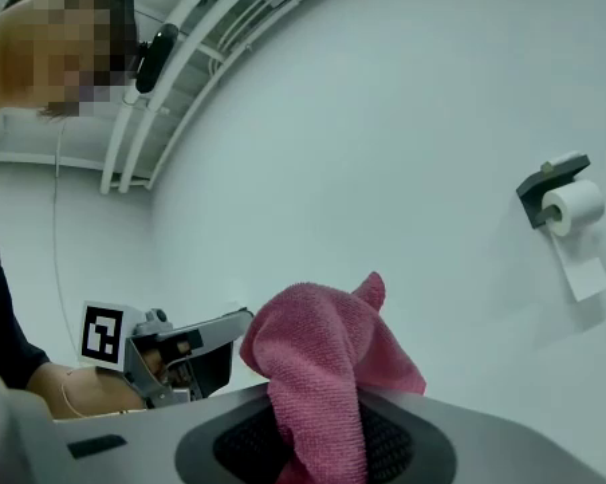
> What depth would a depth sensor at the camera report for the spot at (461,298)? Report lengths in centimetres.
37.8
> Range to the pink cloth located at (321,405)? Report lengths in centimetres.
6.1
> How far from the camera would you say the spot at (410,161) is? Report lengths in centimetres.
49.0
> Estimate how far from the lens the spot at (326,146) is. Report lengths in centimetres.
65.7
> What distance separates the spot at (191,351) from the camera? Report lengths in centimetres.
17.2
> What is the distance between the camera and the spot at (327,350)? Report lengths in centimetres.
7.7
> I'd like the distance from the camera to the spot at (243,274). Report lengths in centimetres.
84.8
